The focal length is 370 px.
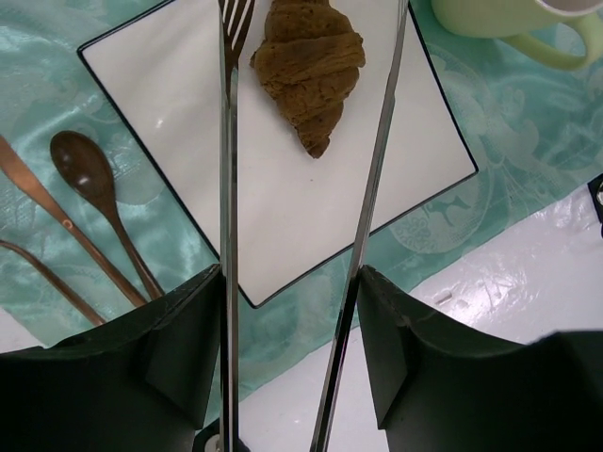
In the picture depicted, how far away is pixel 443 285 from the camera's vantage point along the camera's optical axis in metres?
0.345

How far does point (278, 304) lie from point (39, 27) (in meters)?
0.254

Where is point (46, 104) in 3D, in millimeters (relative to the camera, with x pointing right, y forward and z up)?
(-174, 246, 86)

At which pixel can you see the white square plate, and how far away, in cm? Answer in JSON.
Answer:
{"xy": [284, 208], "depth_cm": 28.6}

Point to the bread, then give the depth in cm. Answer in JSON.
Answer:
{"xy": [310, 66], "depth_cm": 23.3}

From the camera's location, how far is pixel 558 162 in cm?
32.5

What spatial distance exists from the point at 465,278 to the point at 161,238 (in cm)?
27.4

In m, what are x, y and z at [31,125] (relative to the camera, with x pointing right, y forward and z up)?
(-0.185, 0.248, 0.072)

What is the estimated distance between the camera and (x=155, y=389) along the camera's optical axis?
81 millimetres

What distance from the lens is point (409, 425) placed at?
75 millimetres

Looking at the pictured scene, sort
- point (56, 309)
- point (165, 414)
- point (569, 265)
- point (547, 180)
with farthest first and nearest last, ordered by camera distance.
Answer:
point (569, 265), point (547, 180), point (56, 309), point (165, 414)

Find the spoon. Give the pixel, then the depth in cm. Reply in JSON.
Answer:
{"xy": [80, 165], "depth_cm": 24.9}

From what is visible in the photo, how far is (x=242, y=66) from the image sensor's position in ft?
0.827

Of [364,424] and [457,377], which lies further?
[364,424]

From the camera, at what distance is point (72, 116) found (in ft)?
0.820

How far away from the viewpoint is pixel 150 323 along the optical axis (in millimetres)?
87

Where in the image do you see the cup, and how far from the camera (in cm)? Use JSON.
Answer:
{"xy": [499, 23], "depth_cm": 23.1}

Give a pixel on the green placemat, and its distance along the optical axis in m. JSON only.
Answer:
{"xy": [490, 141], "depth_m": 0.308}

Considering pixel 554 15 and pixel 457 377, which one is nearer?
pixel 457 377

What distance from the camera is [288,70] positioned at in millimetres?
231

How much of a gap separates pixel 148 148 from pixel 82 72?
0.065 meters

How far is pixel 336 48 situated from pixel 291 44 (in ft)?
0.096
